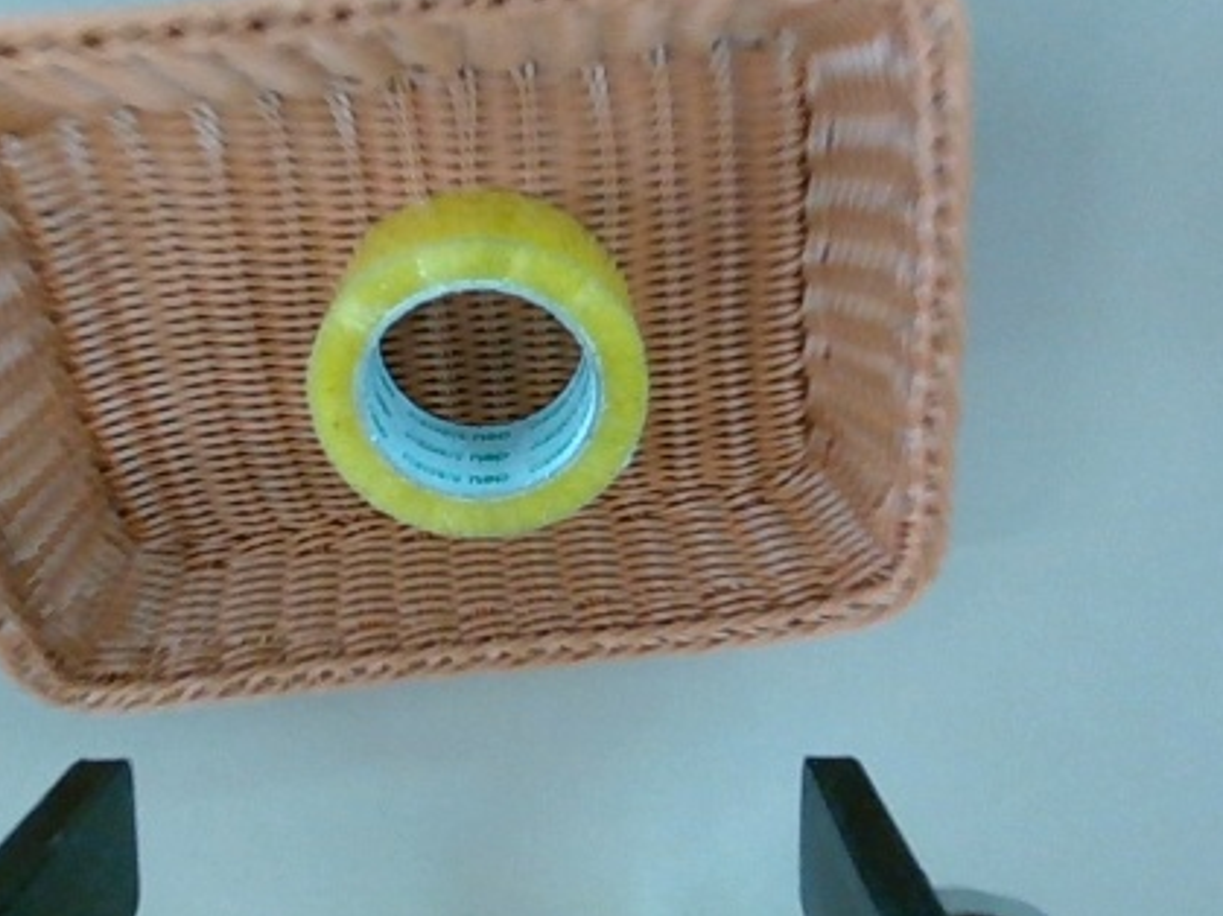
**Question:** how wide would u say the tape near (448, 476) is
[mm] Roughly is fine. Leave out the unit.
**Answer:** 107

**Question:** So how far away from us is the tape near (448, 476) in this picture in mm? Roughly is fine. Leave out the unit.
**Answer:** 395

